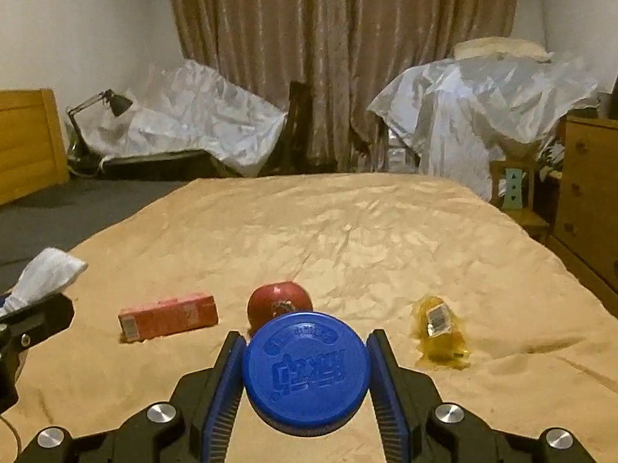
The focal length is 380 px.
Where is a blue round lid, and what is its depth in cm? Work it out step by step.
Pixel: (305, 372)
Edge pixels: (241, 373), (370, 373)
Span in pixels = 370 - 241 = 129 px
Actual span: about 3.7 cm
Distance from the camera = focal length * actual span / span in pixels = 380 * 3.7 / 129 = 10.9 cm
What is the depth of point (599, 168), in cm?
114.5
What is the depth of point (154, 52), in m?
2.492
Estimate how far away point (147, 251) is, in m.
0.756
